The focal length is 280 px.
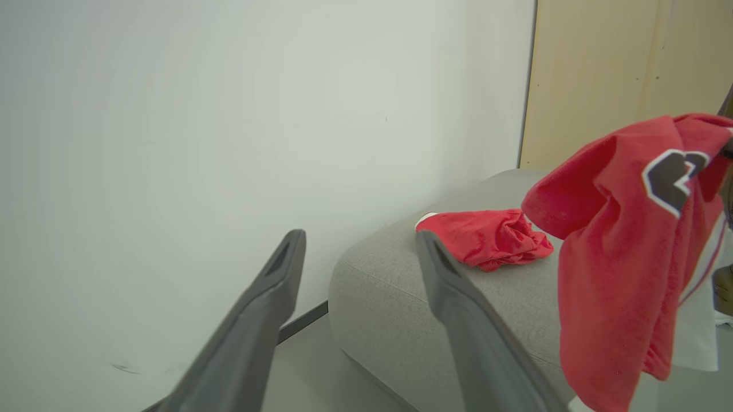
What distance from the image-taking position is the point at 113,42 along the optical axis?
472 mm

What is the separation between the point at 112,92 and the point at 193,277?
0.42m

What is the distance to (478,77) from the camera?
4.477ft

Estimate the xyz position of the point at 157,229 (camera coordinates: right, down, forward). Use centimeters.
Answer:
(-45.1, 2.5, 58.8)

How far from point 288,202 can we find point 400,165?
489 millimetres

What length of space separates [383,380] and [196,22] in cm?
84.0

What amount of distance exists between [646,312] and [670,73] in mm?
1663

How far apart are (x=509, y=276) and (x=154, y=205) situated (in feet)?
2.34

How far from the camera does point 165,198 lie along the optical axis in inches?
23.14

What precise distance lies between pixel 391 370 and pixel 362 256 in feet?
0.78

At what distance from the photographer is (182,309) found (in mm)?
659

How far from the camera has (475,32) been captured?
4.118 feet

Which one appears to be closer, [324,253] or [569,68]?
[324,253]

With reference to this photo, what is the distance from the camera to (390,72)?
3.100 ft

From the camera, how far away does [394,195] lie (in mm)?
1117

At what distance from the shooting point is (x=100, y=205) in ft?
1.69

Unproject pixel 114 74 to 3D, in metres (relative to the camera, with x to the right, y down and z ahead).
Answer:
(-0.462, -0.265, 0.485)

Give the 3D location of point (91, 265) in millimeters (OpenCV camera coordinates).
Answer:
(-540, 94, 521)

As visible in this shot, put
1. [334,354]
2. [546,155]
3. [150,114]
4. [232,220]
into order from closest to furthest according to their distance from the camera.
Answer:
[150,114]
[232,220]
[334,354]
[546,155]

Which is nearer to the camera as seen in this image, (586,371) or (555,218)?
(586,371)

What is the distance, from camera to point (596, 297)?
0.19 metres

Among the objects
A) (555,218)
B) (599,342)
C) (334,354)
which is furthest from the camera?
(334,354)

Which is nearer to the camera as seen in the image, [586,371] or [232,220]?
[586,371]
